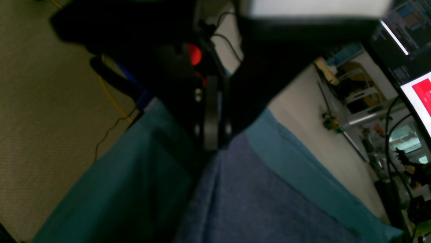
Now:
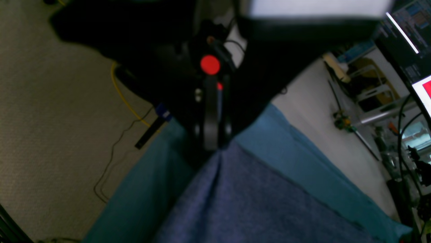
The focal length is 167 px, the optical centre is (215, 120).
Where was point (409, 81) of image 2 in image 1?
[398, 83]
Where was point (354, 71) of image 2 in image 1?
[343, 74]
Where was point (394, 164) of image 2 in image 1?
[381, 166]
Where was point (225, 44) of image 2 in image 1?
[214, 38]
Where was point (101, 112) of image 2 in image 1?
[85, 111]
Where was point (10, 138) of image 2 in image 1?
out of view
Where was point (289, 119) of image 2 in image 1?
[278, 118]
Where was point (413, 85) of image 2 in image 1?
[402, 86]
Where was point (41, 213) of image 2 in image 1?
[22, 214]
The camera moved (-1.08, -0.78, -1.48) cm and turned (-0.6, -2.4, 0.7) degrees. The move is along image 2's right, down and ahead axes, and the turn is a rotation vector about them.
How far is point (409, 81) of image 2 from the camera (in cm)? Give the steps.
Match in image 1: (398, 83)
Lens distortion: too large to triangulate
Estimated depth ≈ 57.1 cm
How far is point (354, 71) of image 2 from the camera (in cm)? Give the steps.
Match in image 1: (343, 74)
Lens distortion: too large to triangulate
Estimated depth ≈ 111.5 cm
